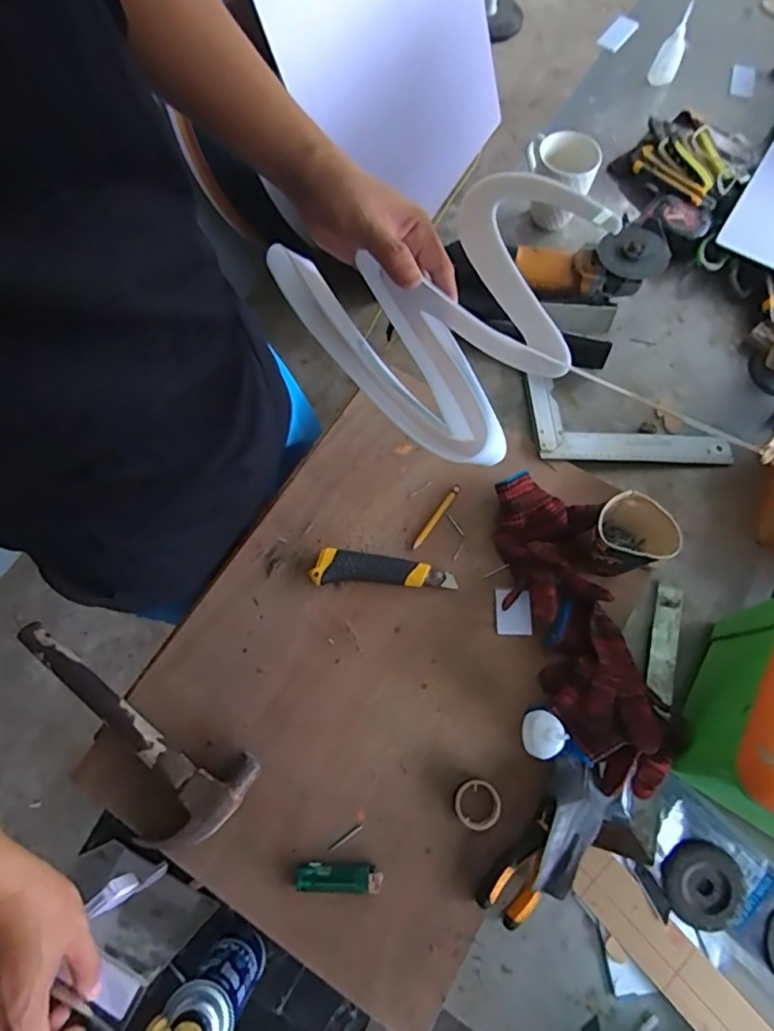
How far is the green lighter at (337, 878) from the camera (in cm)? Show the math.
Edges: (292, 875), (383, 879)
Real size across the line of sight ≈ 8.7 cm
Size in pixels = √((383 − 292)² + (879 − 875)²) = 91 px
Focal length ≈ 560 px
Depth = focal length × real size ÷ size in pixels = 560 × 8.7 ÷ 91 = 53.5 cm
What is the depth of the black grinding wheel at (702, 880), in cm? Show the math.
Edges: (702, 840), (702, 931)
Real size across the line of sight ≈ 9.0 cm
Size in pixels = 931 − 840 = 91 px
Depth = focal length × real size ÷ size in pixels = 560 × 9.0 ÷ 91 = 55.4 cm
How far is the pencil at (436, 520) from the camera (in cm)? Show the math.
Edges: (458, 486), (412, 549)
Real size across the line of sight ≈ 9.4 cm
Size in pixels = √((458 − 412)² + (549 − 486)²) = 78 px
Depth = focal length × real size ÷ size in pixels = 560 × 9.4 ÷ 78 = 67.5 cm
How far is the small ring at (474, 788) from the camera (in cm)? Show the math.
Edges: (476, 777), (476, 832)
Real size across the line of sight ≈ 5.4 cm
Size in pixels = 832 − 777 = 55 px
Depth = focal length × real size ÷ size in pixels = 560 × 5.4 ÷ 55 = 55.0 cm
